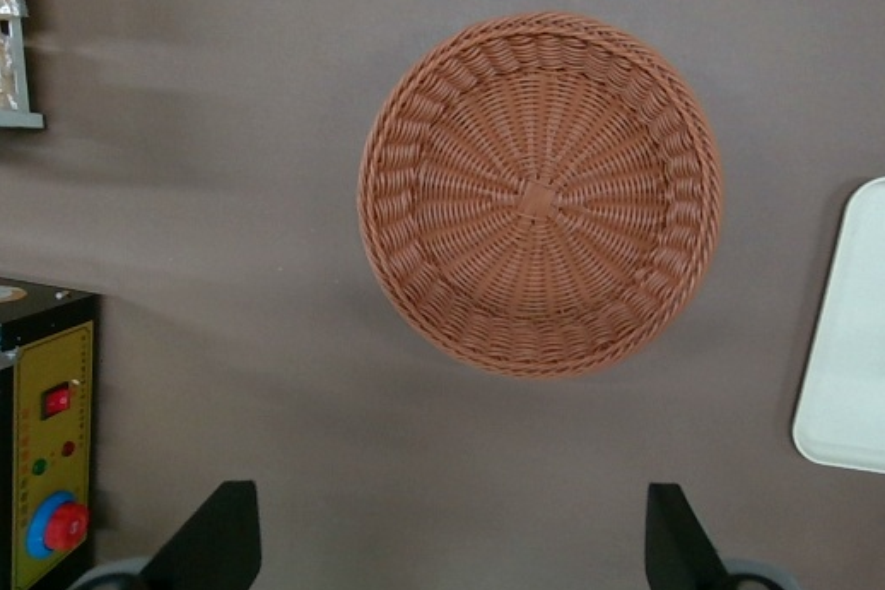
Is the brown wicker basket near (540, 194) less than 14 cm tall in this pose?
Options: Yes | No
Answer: Yes
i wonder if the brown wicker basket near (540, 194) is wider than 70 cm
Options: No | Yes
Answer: No
